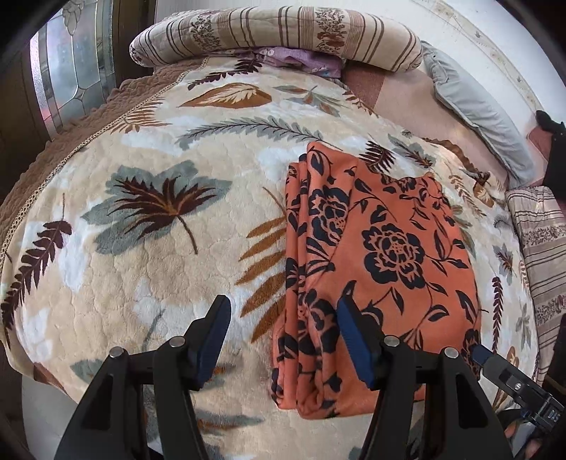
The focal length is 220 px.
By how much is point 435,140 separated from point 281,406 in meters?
0.736

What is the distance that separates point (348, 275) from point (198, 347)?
4.53 inches

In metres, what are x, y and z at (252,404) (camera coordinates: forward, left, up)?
(0.126, 0.022, -0.119)

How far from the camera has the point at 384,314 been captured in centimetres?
14.5

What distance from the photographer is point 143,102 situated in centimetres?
29.1

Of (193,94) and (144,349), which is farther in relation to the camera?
(193,94)

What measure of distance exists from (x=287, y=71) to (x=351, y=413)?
0.626 meters

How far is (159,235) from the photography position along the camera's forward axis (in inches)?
6.88

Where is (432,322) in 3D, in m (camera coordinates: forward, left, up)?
(0.148, -0.132, -0.070)

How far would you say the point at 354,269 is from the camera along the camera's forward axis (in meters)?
0.156

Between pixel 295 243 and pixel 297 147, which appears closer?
pixel 295 243

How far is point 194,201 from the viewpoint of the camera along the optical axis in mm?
203

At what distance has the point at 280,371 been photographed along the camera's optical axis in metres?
0.139

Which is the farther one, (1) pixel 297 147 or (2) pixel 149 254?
(1) pixel 297 147

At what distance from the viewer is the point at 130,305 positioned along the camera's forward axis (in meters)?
0.139

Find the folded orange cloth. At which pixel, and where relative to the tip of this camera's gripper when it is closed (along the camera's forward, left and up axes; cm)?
(382, 255), offset (4.0, -8.6, 2.4)

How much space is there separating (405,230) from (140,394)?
23.9cm

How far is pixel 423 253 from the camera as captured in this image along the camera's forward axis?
0.187m
